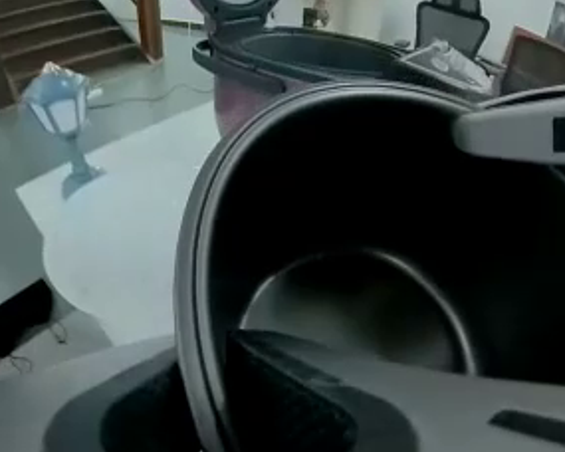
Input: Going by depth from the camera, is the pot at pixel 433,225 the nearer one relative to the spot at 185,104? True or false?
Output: true
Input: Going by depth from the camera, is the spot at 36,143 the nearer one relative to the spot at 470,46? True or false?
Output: true
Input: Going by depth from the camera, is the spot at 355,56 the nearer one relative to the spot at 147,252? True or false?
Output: false
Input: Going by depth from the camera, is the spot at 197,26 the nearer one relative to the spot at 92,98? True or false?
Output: false
